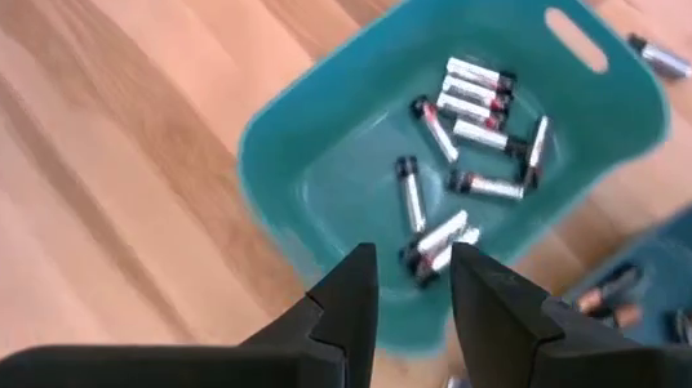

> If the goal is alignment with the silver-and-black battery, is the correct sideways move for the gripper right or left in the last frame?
right
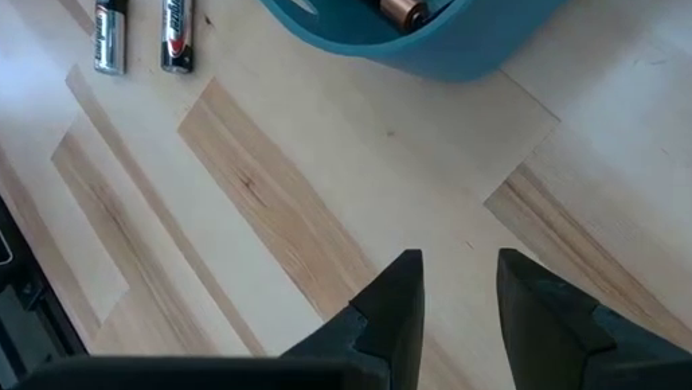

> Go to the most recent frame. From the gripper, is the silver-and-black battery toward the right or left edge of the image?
left
